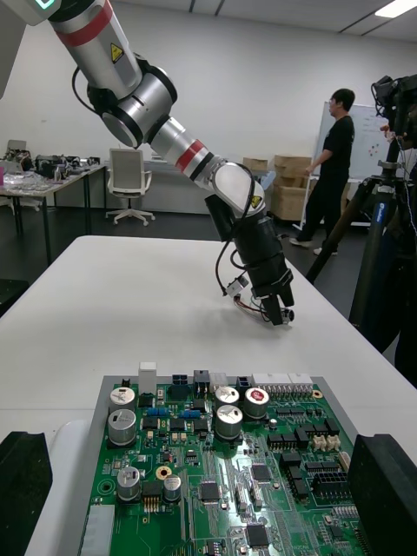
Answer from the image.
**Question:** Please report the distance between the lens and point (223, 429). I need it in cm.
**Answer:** ~22.6 centimetres

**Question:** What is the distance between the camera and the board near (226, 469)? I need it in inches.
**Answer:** ~8.2 inches

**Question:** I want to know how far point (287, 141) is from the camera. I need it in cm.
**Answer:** ~490.8 centimetres

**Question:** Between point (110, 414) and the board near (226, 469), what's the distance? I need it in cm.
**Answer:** ~8.0 centimetres

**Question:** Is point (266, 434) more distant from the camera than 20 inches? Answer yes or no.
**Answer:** No

